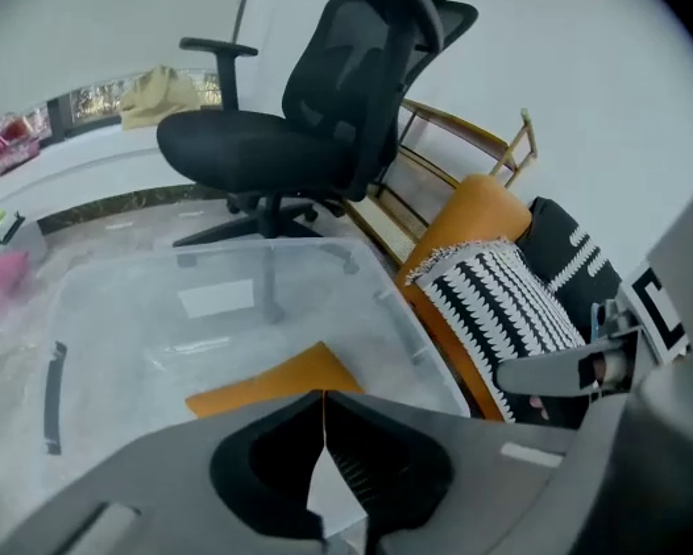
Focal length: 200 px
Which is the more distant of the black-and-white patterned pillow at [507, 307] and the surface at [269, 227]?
The surface at [269, 227], it's more distant.
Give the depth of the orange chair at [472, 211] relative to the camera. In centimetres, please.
I'd say 39.6 centimetres.
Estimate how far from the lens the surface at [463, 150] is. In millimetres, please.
840 millimetres from the camera.
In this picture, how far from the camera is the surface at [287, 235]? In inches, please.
It's 25.3 inches away.
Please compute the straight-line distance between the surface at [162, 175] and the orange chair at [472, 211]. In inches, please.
About 45.2 inches apart.
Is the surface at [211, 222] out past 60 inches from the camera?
no
